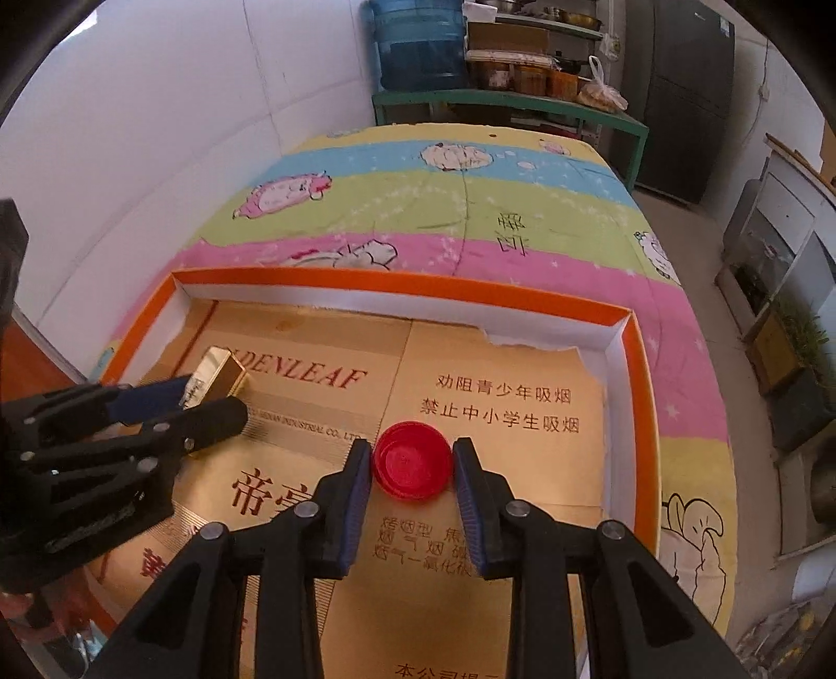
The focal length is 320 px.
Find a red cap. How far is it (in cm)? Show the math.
Location: (413, 456)
Edge pixels: (412, 421), (412, 500)
Apparent size = 500 − 421 = 79 px
True size ≈ 3.0 cm
Distance from the camera = focal length × true size ÷ apparent size = 320 × 3.0 ÷ 79 = 12.2 cm
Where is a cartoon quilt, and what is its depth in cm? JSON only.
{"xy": [471, 201], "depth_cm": 25.0}
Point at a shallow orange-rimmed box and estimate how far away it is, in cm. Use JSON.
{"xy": [518, 314], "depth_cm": 15.0}
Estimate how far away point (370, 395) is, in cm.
14.8
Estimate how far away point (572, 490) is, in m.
0.114
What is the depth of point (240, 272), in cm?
17.2
